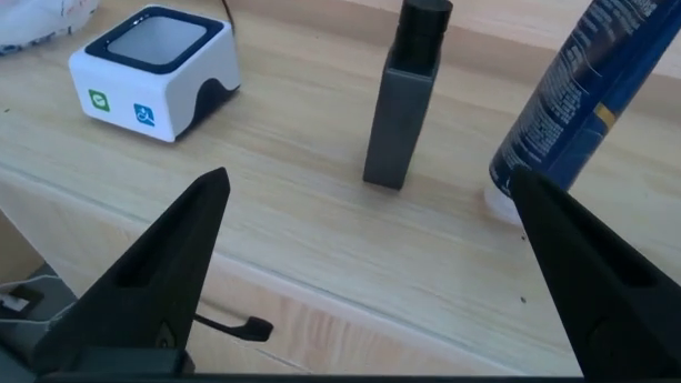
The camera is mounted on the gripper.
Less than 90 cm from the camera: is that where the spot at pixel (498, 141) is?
Yes
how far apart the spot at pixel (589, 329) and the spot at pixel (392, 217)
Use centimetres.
20.4 cm
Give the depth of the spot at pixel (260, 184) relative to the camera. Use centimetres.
29.8 cm
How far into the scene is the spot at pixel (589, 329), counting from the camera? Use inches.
3.2 in
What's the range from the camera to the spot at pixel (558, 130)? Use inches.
8.5 in
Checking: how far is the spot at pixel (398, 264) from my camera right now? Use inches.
10.1 in
